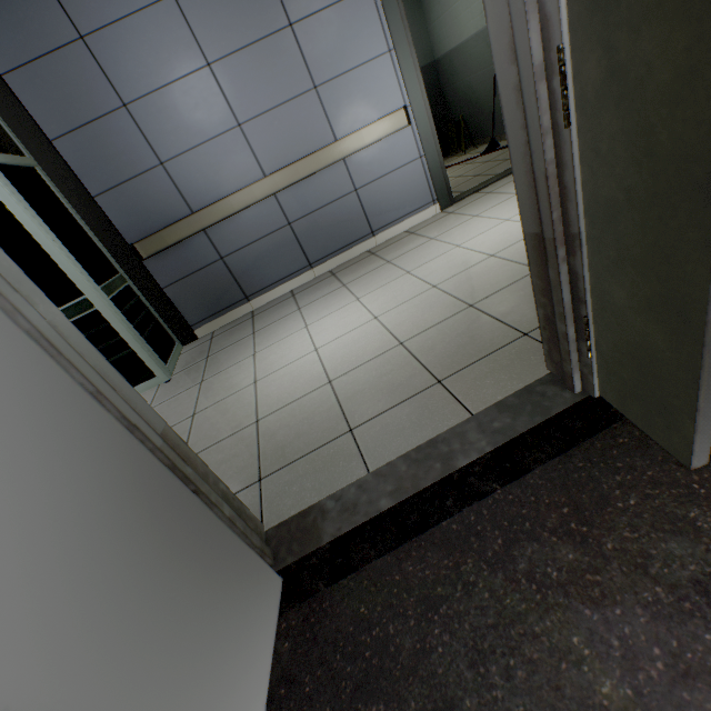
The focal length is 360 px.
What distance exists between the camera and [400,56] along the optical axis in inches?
136

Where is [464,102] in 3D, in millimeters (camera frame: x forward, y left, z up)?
(6652, -2048, 4729)

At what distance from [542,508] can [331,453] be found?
0.90 m

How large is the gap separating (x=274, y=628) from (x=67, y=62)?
4257 millimetres

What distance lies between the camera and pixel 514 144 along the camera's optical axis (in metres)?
1.08

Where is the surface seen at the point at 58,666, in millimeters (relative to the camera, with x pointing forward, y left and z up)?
(586, 490, -512)

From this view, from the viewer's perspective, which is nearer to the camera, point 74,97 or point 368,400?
point 368,400

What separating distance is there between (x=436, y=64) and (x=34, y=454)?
876 cm

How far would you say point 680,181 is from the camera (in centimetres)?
69

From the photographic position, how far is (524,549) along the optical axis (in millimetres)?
1027

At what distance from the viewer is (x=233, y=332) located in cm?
373

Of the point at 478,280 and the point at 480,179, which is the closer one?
the point at 478,280

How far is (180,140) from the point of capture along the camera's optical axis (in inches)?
130

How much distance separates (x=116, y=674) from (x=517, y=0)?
1.63 meters

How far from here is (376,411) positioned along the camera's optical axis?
5.86 feet

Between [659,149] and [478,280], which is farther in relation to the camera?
[478,280]

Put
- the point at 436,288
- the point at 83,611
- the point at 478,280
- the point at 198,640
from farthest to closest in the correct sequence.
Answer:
the point at 436,288 > the point at 478,280 > the point at 198,640 > the point at 83,611

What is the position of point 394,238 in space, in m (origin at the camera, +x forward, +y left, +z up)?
(4.11, -0.46, 1.36)

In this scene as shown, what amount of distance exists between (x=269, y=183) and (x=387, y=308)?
1.98 m

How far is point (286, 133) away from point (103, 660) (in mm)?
3964

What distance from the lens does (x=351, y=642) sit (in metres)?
1.02

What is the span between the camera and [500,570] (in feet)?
3.31

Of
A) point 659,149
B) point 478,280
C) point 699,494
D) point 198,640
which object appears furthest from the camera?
point 478,280
